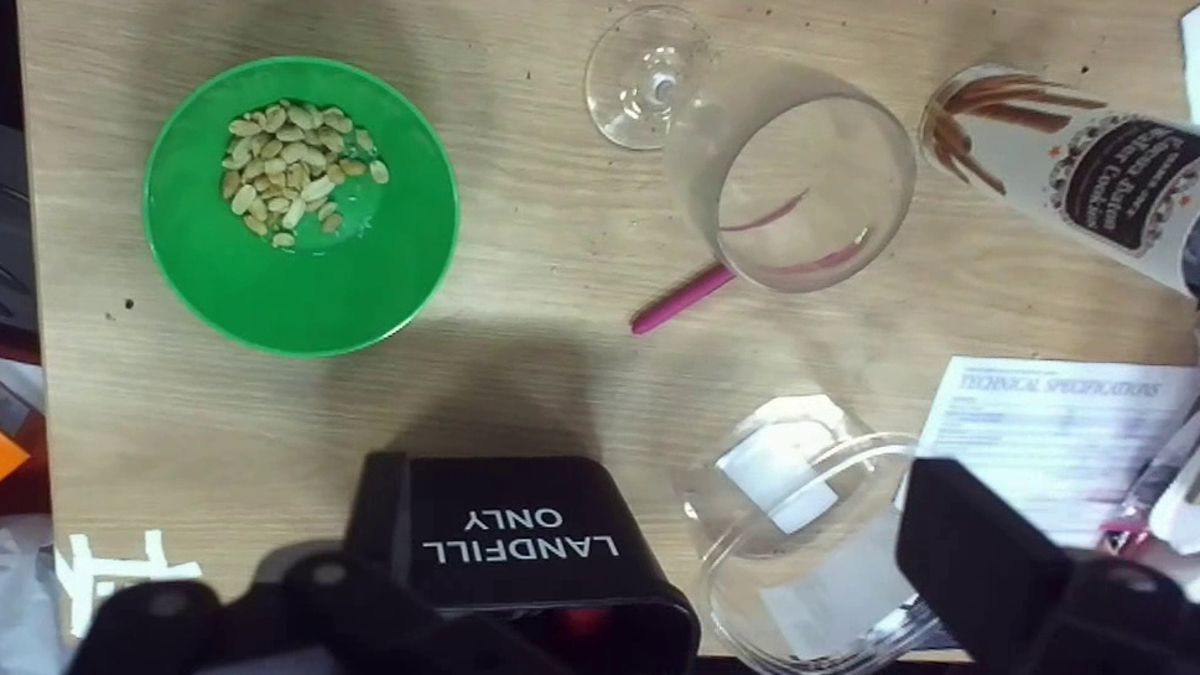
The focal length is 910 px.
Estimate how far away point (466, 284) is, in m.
0.557
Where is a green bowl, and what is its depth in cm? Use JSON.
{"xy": [313, 299], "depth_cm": 51.3}
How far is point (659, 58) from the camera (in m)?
0.495
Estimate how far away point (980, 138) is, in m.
0.480
